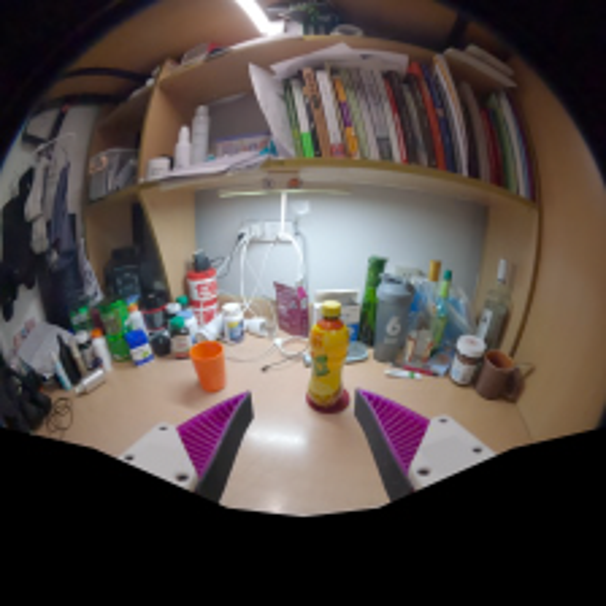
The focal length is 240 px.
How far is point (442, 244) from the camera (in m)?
0.73
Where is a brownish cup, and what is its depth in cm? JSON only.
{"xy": [499, 374], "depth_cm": 37.3}
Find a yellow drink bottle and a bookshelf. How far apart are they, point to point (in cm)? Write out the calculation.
Yellow drink bottle: at (328, 339), depth ≈ 37.1 cm
Bookshelf: at (174, 228), depth ≈ 62.9 cm
Gap across the image ≈ 52.6 cm
Depth gap = 62.9 − 37.1 = 25.8 cm
Straight-line distance = √(gap across the image² + depth gap²) = √(52.6² + 25.8²) = 58.6 cm
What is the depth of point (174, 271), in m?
0.67
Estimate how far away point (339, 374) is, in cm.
41.2
